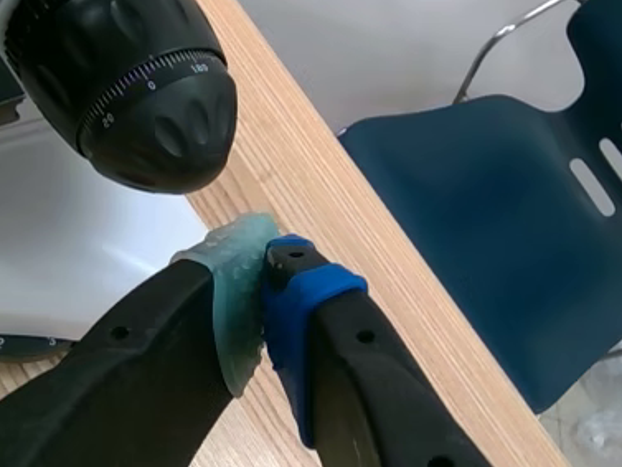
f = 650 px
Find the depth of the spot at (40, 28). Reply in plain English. From the viewpoint of this photo, the spot at (40, 28) is 169 millimeters away.
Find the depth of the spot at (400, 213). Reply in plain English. From the viewpoint of this photo, the spot at (400, 213) is 833 millimeters away.
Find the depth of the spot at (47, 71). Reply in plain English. From the viewpoint of this photo, the spot at (47, 71) is 172 millimeters away.
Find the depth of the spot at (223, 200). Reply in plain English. From the viewpoint of this photo, the spot at (223, 200) is 344 millimeters away.
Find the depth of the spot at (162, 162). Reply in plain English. From the viewpoint of this photo, the spot at (162, 162) is 175 millimeters away.
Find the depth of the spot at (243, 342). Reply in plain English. From the viewpoint of this photo, the spot at (243, 342) is 119 millimeters away.
